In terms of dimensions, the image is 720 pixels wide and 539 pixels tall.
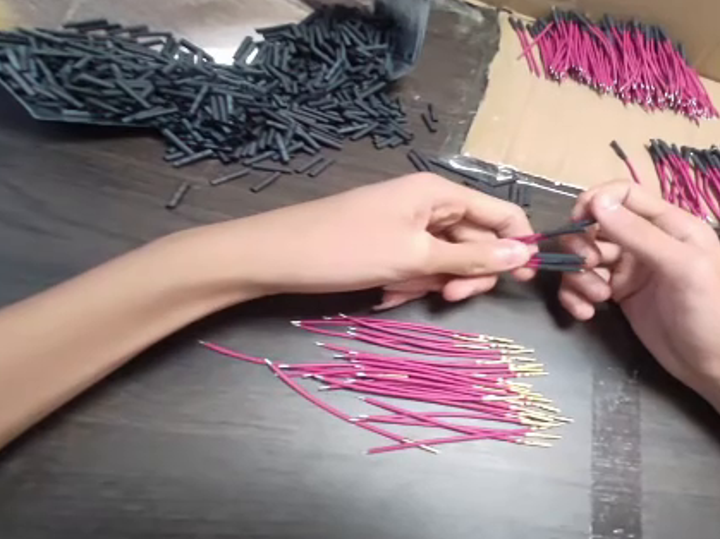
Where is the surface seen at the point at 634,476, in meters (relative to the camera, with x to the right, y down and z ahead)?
(0.121, 0.125, 0.225)

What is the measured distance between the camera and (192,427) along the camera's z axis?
0.785 feet

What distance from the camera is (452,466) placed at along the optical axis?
0.751 feet

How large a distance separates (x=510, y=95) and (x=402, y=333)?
0.235 metres

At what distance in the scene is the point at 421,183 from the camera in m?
0.228

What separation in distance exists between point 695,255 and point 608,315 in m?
0.087

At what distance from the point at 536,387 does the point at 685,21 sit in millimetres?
389

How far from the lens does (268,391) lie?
0.805 feet

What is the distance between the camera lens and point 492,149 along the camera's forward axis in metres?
0.328

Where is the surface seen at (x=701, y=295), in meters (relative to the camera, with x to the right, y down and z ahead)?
(0.135, 0.015, 0.192)

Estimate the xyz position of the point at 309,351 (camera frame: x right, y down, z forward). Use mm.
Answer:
(-19, 47, 256)

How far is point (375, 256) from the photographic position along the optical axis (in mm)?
209

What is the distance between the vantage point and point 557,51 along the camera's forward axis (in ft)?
1.226

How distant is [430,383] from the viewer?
0.799 ft

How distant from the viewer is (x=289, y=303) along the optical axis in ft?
0.882
